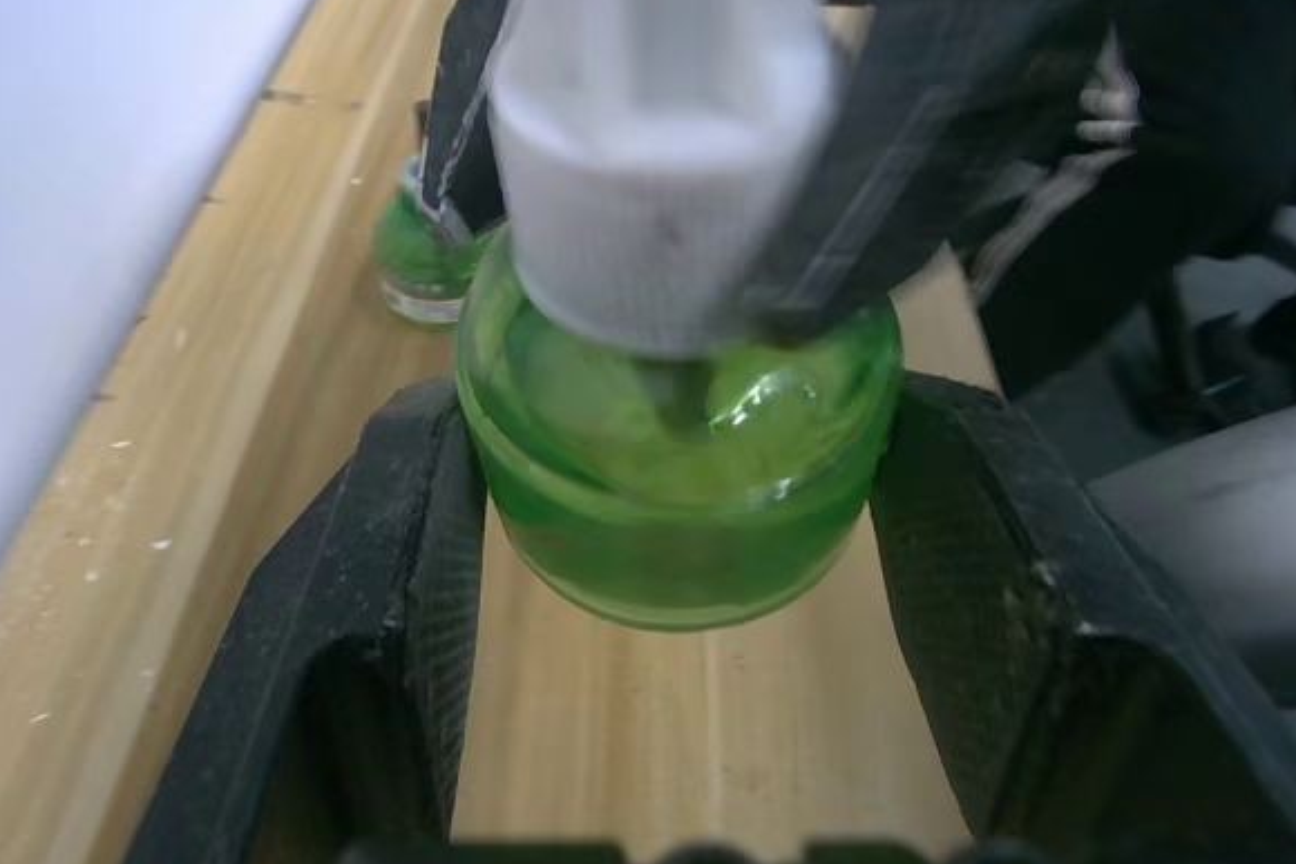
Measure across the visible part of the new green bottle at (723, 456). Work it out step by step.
Physical span ≈ 3.8 cm
Edge pixels: (464, 410), (870, 483)
Apparent span = √((870 - 464)² + (483 - 410)²) = 413 px
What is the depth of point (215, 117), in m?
0.370
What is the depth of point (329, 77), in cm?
41.4
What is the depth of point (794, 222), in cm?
6.2
